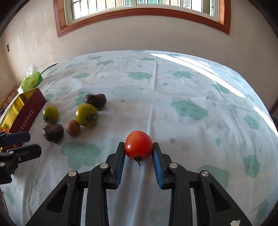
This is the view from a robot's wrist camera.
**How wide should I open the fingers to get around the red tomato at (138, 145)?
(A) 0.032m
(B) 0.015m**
A

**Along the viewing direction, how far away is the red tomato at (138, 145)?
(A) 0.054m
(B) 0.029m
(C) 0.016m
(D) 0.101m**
D

